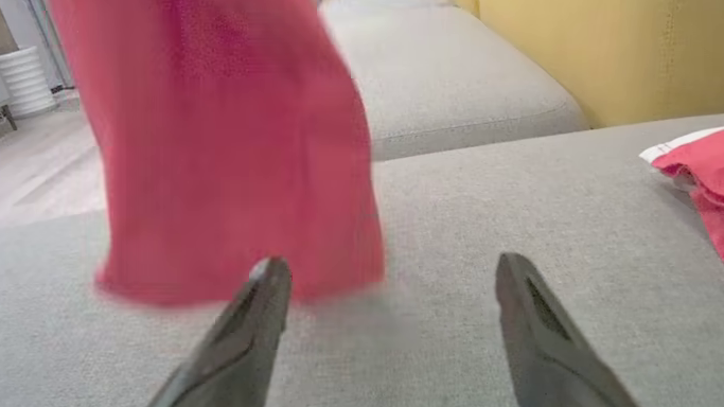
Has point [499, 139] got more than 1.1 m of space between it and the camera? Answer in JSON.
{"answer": false}
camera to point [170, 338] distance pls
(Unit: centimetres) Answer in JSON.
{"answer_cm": 28.4}
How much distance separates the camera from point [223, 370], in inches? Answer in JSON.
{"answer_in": 3.1}
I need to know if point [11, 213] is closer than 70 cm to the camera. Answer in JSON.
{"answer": false}
